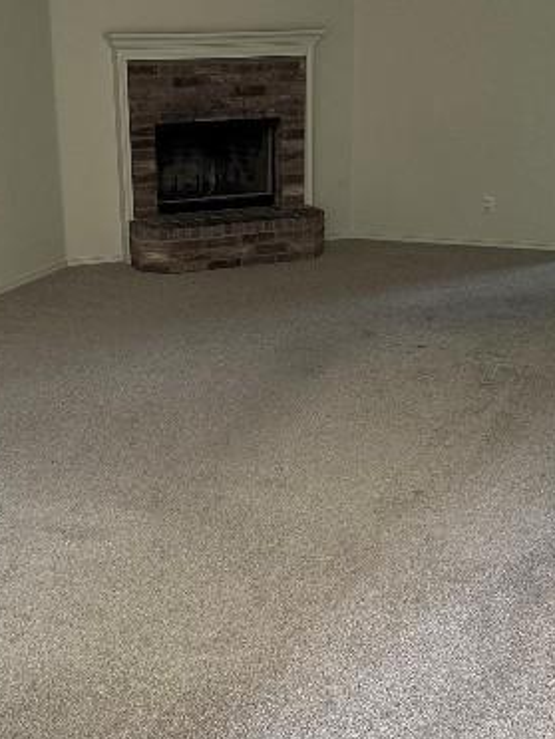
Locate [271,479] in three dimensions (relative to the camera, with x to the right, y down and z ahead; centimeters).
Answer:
(-2, 38, 369)

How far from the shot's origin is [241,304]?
18.9 ft

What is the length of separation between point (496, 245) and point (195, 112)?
215 cm

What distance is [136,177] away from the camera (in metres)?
6.56

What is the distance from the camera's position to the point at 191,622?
2841mm

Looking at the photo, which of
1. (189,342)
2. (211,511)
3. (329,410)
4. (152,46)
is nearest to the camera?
(211,511)

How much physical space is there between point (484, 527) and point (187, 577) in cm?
95

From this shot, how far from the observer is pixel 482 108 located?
6797mm

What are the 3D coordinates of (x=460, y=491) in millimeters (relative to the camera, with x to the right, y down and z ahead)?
(604, 402, 3590)

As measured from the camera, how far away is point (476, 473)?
3.72m

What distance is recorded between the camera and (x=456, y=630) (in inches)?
111

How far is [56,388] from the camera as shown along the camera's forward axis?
4.52 m

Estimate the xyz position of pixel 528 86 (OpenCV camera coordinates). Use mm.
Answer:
(1560, -1771, 6648)

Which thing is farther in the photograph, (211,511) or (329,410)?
(329,410)

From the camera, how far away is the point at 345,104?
705 cm

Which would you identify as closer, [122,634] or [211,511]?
[122,634]

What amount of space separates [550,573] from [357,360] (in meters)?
1.91

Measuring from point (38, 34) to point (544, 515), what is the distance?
4.21 metres

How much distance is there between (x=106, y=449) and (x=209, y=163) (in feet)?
11.2

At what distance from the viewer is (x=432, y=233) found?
721 cm

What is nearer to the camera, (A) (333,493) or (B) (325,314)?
(A) (333,493)

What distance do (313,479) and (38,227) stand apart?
3310 mm

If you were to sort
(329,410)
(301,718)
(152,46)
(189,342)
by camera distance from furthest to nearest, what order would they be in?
(152,46)
(189,342)
(329,410)
(301,718)
